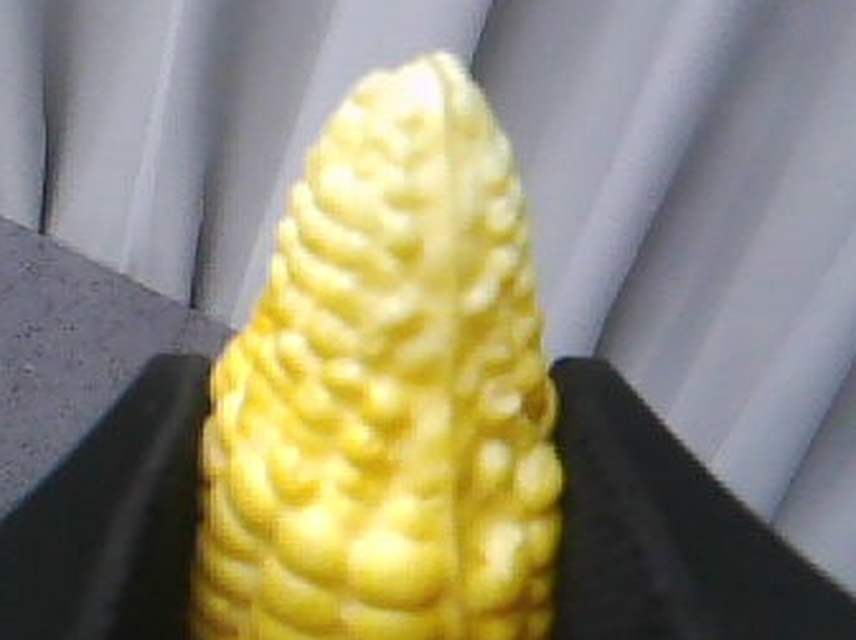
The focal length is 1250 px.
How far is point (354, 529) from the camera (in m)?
0.098
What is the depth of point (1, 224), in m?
0.838
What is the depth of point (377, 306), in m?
0.098
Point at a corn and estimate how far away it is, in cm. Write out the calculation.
Position in the image: (379, 466)
Opposite edges: (209, 419), (552, 419)
Size in the image = 552 − 209 = 343 px
Actual size ≈ 2.9 cm
Distance = focal length × actual size / size in the image = 1250 × 2.9 / 343 = 10.6 cm
